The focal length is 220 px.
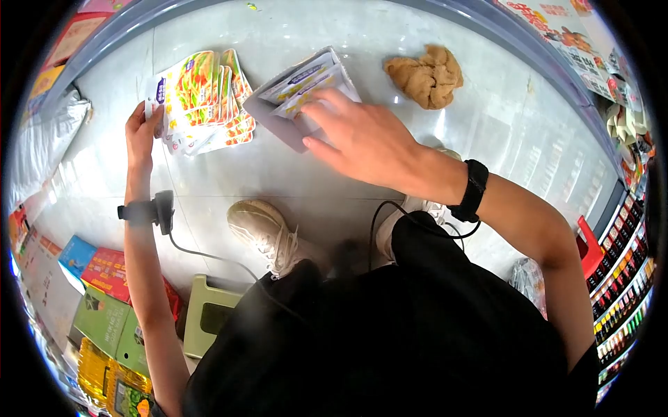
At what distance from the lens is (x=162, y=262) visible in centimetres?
54.9

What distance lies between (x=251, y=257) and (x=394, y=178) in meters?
0.47

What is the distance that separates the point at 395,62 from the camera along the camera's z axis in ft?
0.85

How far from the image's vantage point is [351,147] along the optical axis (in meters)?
0.20

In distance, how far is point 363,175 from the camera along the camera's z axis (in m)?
0.22

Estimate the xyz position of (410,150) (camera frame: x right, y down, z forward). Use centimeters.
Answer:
(7.5, -6.0, 20.2)

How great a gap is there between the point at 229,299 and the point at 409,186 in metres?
0.58

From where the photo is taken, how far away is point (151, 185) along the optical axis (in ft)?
1.26

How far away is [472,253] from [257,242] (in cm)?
66.1

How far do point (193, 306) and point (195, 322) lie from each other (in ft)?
0.20

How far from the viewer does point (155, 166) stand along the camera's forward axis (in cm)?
35.5

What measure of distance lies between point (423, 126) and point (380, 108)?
0.19 m

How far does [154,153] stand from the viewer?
0.34m

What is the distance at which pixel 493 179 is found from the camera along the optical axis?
6.91 inches

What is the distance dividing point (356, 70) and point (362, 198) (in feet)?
0.82

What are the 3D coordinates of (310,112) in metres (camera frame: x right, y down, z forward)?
(-0.028, -0.104, 0.214)

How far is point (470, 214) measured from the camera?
193mm

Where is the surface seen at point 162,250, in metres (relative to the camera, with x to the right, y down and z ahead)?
(-0.570, 0.136, 0.521)
